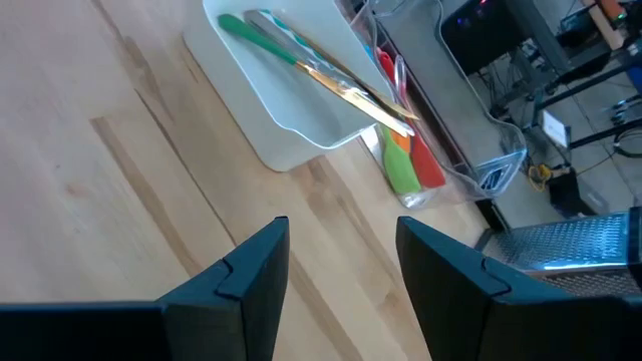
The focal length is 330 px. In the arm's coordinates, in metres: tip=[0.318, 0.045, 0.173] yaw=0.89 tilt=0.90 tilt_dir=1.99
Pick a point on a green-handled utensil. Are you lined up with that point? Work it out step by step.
Green-handled utensil: pixel (263, 40)
Spot straight below the gripper: (213, 283)
Gap right in the image ≈ 0.012 m
Gap up in the image ≈ 0.240 m
Image right, in the arm's axes = (cos(yaw), sin(yaw)) = (cos(0.89), sin(0.89)) = (0.629, 0.777)
Image up, in the arm's axes = (-sin(yaw), cos(yaw)) = (-0.777, 0.629)
Move = gap right × image right + gap up × image up = 0.012 × (0.629, 0.777) + 0.240 × (-0.777, 0.629) = (-0.179, 0.160) m
New position = tip + move = (0.318, 0.045) + (-0.179, 0.160) = (0.139, 0.205) m
Distance to move = √((-0.179)² + 0.160²) = 0.240 m
Lined up (within 0.02 m)? 0.240 ≥ 0.02, so no
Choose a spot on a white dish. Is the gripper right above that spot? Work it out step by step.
White dish: pixel (300, 119)
Spot straight below the gripper: (213, 283)
Gap right in the image ≈ 0.071 m
Gap up in the image ≈ 0.179 m
Image right, in the arm's axes = (cos(yaw), sin(yaw)) = (cos(0.89), sin(0.89)) = (0.629, 0.777)
Image up, in the arm's axes = (-sin(yaw), cos(yaw)) = (-0.777, 0.629)
Move = gap right × image right + gap up × image up = 0.071 × (0.629, 0.777) + 0.179 × (-0.777, 0.629) = (-0.094, 0.168) m
New position = tip + move = (0.318, 0.045) + (-0.094, 0.168) = (0.224, 0.213) m
Distance to move = √((-0.094)² + 0.168²) = 0.193 m
Lined up (within 0.02 m)? 0.193 ≥ 0.02, so no
